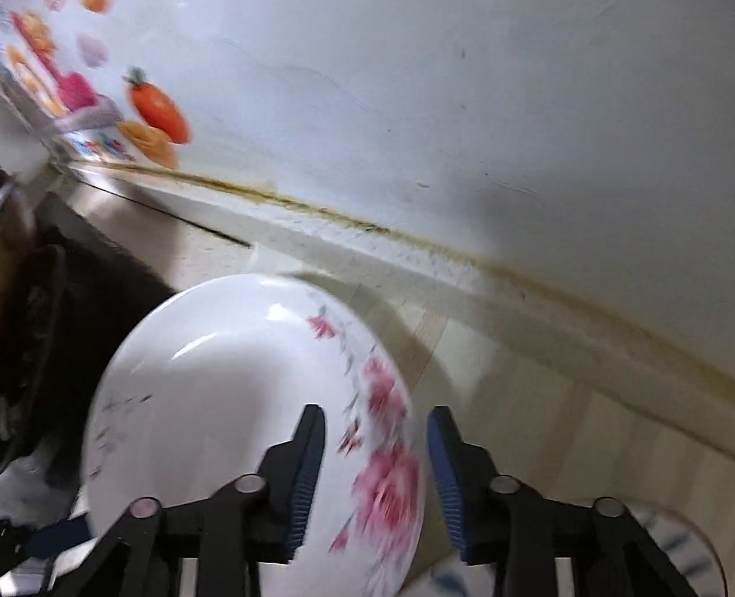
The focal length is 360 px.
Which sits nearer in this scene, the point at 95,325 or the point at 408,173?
the point at 408,173

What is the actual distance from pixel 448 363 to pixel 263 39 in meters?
0.17

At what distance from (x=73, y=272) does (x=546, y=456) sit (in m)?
0.46

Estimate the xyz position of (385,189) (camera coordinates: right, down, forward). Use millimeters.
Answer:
(8, -50, 160)

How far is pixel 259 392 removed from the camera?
187mm

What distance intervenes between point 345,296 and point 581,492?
0.16 meters

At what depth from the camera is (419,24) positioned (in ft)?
0.26

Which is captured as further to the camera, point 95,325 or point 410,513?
point 95,325

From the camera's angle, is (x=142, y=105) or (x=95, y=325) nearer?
(x=142, y=105)

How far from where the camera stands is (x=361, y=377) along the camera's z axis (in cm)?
14.8

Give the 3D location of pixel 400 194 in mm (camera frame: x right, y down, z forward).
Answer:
(15, -47, 157)

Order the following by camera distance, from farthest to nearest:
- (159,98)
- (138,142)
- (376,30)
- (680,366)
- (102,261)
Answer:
(102,261), (138,142), (159,98), (680,366), (376,30)

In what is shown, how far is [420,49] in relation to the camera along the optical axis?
8.8cm

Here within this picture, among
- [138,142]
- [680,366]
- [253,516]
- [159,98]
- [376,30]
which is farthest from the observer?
[138,142]

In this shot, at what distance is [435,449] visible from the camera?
9.9 centimetres

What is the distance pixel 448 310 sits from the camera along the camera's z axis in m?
0.18

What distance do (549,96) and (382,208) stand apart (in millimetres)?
103

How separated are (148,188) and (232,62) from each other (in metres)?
0.21

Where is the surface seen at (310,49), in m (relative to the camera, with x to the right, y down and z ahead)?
(-0.021, -0.089, 0.105)

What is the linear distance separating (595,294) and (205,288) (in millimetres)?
201

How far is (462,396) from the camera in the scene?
6.48 inches

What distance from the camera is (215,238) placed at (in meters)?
0.26

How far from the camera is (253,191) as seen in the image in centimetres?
21.4
